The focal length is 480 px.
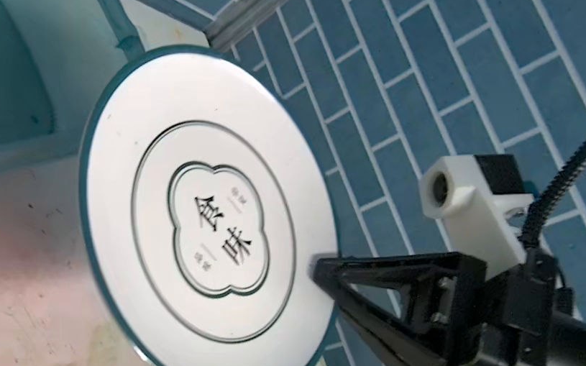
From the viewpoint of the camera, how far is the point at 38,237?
1.041 ft

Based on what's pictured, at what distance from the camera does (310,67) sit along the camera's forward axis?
764mm

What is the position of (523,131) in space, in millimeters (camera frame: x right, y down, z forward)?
(240, -47, 665)

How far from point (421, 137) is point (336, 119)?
11.0cm

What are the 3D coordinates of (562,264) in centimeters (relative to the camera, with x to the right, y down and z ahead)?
(28.0, 9.1, 64.7)

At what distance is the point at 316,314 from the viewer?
0.969 ft

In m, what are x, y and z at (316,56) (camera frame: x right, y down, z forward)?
(0.022, -0.164, 0.761)

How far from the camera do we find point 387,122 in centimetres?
72.2

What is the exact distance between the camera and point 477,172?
13.38 inches

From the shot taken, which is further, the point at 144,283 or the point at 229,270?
the point at 229,270

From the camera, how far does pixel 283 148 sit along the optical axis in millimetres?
312

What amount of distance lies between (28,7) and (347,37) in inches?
17.78

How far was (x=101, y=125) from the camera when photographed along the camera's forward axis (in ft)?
0.647

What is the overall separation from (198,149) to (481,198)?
172 millimetres

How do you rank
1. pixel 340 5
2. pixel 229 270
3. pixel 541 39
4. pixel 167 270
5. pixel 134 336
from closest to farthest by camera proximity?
1. pixel 134 336
2. pixel 167 270
3. pixel 229 270
4. pixel 541 39
5. pixel 340 5

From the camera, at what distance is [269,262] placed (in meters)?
0.278

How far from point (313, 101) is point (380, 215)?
0.180 meters

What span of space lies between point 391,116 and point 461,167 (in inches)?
15.32

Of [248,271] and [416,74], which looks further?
[416,74]

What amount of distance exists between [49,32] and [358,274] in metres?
0.338

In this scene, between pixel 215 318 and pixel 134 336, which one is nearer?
pixel 134 336

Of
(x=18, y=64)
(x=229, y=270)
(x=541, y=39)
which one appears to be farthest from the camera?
(x=541, y=39)

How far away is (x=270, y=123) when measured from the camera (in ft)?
0.997
